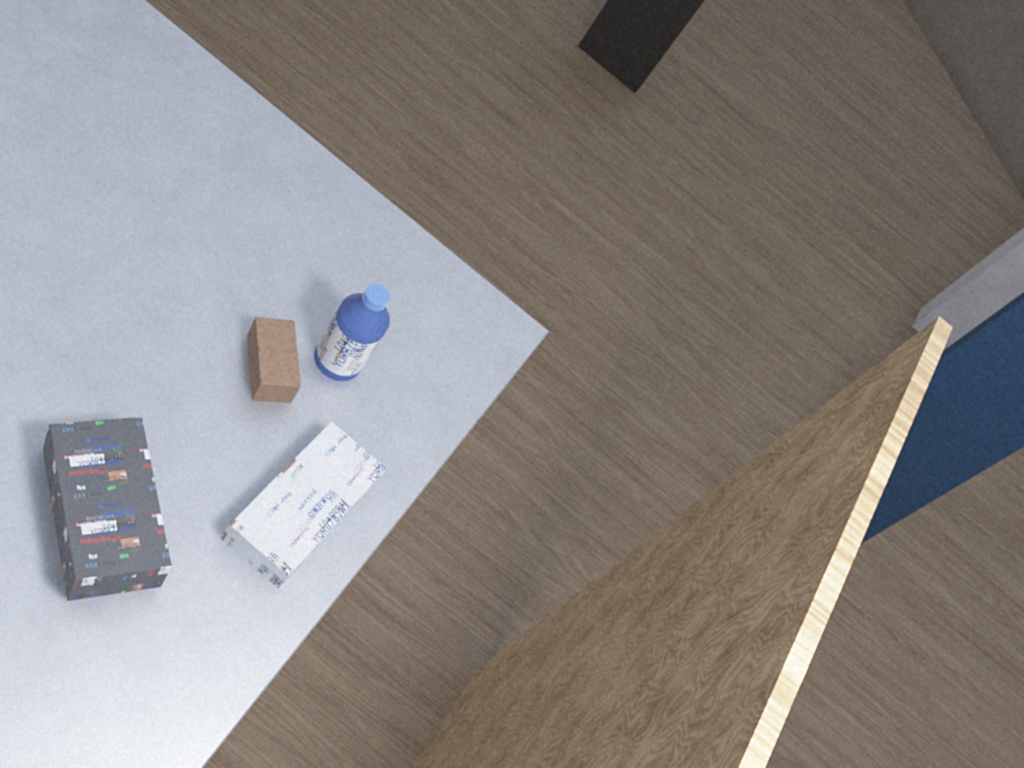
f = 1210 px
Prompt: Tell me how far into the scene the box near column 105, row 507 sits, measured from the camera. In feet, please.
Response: 4.1 feet

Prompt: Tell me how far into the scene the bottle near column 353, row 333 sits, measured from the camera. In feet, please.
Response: 4.7 feet

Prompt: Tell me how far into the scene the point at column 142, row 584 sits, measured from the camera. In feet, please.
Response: 4.2 feet

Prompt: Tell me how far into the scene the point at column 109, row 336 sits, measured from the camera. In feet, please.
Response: 4.6 feet

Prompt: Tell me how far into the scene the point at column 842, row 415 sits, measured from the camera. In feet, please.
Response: 4.7 feet

